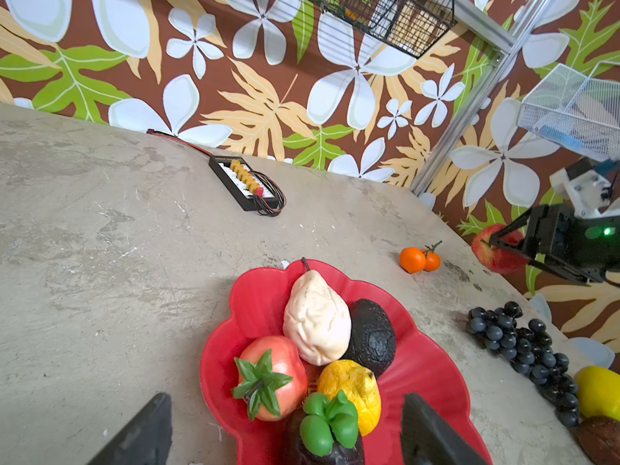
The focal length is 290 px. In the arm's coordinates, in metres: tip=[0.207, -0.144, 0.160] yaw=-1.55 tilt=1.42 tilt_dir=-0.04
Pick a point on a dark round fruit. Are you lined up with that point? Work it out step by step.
Dark round fruit: pixel (495, 333)
Spot straight below the gripper: below the image
Offset right in the image ≈ 0.350 m
Offset up in the image ≈ 0.208 m
Image right, in the arm's axes = (cos(yaw), sin(yaw)) = (cos(-1.55), sin(-1.55)) = (0.021, -1.000)
Image up, in the arm's axes = (-sin(yaw), cos(yaw)) = (1.000, 0.021)
Move = offset right × image right + offset up × image up = 0.350 × (0.021, -1.000) + 0.208 × (1.000, 0.021) = (0.215, -0.346) m
Target = tip + move = (0.207, -0.144) + (0.215, -0.346) = (0.422, -0.490) m
Distance to move = √(0.215² + (-0.346)²) = 0.407 m
Lined up (within 0.02 m)? 0.407 ≥ 0.02, so no
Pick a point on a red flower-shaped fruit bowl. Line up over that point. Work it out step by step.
Red flower-shaped fruit bowl: pixel (423, 371)
Spot straight below the gripper: below the image
Offset right in the image ≈ 0.203 m
Offset up in the image ≈ 0.130 m
Image right, in the arm's axes = (cos(yaw), sin(yaw)) = (cos(-1.55), sin(-1.55)) = (0.021, -1.000)
Image up, in the arm's axes = (-sin(yaw), cos(yaw)) = (1.000, 0.021)
Move = offset right × image right + offset up × image up = 0.203 × (0.021, -1.000) + 0.130 × (1.000, 0.021) = (0.134, -0.200) m
Target = tip + move = (0.207, -0.144) + (0.134, -0.200) = (0.341, -0.344) m
Distance to move = √(0.134² + (-0.200)²) = 0.241 m
Lined up before moving (within 0.02 m)? 0.241 ≥ 0.02, so no
